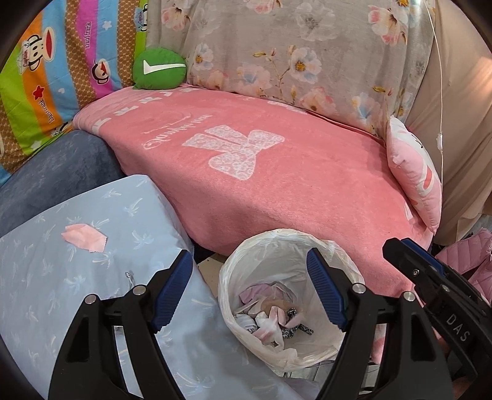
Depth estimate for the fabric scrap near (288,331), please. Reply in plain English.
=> The distance from the camera to the fabric scrap near (288,331) comes out to 36.6 centimetres.
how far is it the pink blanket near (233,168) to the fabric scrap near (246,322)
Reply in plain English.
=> The fabric scrap near (246,322) lies at a distance from the pink blanket near (233,168) of about 35.3 centimetres.
